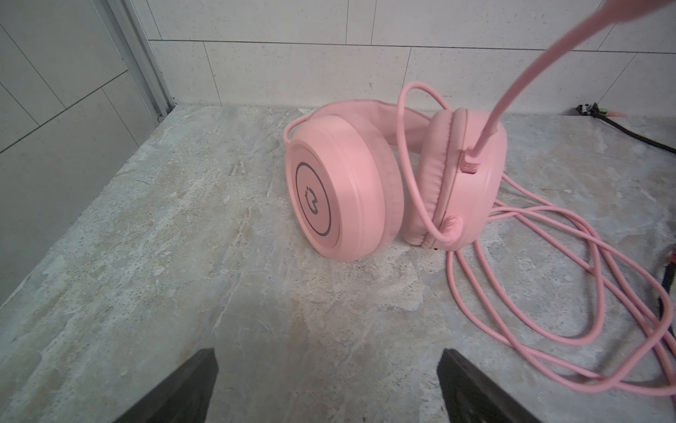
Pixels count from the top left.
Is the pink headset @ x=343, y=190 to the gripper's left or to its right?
right

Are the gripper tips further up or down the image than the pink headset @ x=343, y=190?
down

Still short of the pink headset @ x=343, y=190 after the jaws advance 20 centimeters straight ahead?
no

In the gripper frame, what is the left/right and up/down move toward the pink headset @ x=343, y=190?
right by 1.2 centimeters, then up by 4.0 centimeters

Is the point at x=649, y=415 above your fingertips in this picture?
no

